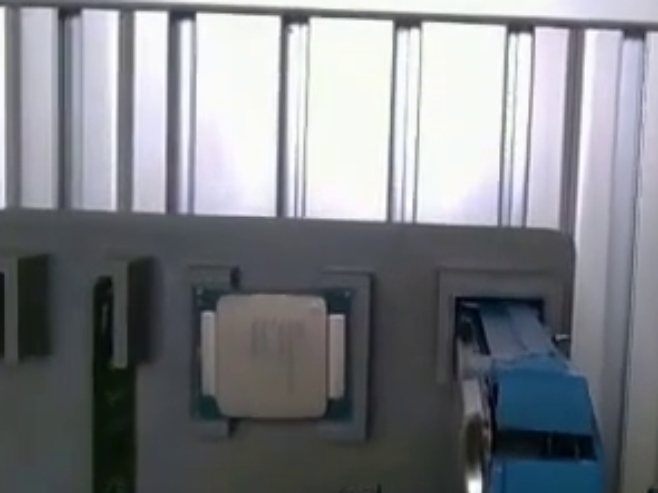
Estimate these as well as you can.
Operator: Determine the distance from the point at (449, 293) to the disk near (540, 462). [centimetres] Answer in JSON.
Robot: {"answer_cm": 14.6}
Operator: Work out how far the disk near (540, 462) is from the camera's viewpoint. [centimetres] Answer in JSON.
Robot: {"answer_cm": 15.6}
Operator: Any idea how far the point at (529, 34) is from the point at (531, 81) (centimetres)? Answer in JSON.
Robot: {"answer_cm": 1.6}
Operator: From this vantage point, how far off is the point at (534, 99) (centimetres)? Answer in JSON.
Robot: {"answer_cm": 30.4}
Operator: In the actual world, the point at (598, 349) is how far from the point at (534, 99) (centimetres)? Answer in JSON.
Robot: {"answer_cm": 9.2}
